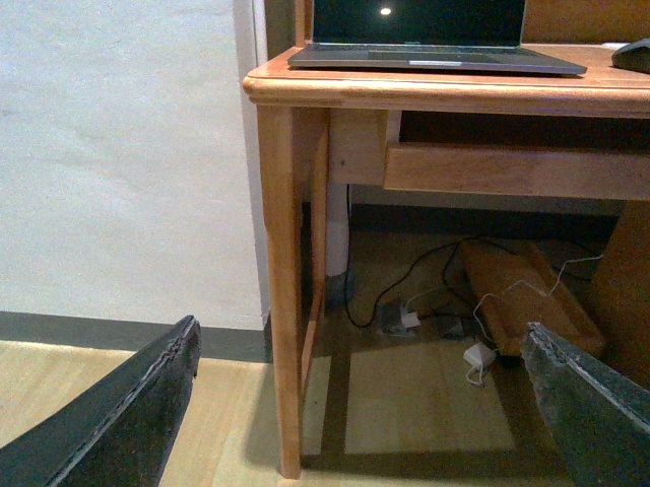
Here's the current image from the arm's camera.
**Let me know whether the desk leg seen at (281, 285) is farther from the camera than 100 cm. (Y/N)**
N.

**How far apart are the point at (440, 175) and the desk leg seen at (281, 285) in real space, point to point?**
Straight line: 24.3 cm.

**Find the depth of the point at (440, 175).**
It's 40.1 cm away.

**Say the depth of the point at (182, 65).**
Approximately 65.9 cm.

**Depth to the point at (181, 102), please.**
Its depth is about 68.9 cm.

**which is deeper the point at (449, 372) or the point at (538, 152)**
My answer is the point at (449, 372).

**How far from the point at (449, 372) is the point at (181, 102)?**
Looks like 82.7 cm.

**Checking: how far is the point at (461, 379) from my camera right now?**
Depth: 95.7 cm.

